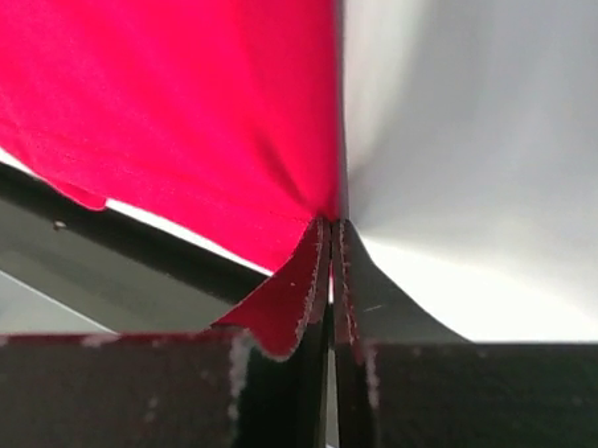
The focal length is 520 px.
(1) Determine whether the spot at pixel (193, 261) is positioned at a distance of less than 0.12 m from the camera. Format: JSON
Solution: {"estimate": false}
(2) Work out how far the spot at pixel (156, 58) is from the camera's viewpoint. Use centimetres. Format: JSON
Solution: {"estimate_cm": 15.8}
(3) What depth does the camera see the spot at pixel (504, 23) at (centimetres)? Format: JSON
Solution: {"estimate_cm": 10.2}
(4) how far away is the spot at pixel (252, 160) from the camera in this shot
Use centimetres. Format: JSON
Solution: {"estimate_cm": 16.3}
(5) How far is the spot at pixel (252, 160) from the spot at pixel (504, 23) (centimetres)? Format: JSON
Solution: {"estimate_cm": 8.7}
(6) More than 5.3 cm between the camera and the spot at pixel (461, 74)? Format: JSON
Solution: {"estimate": true}
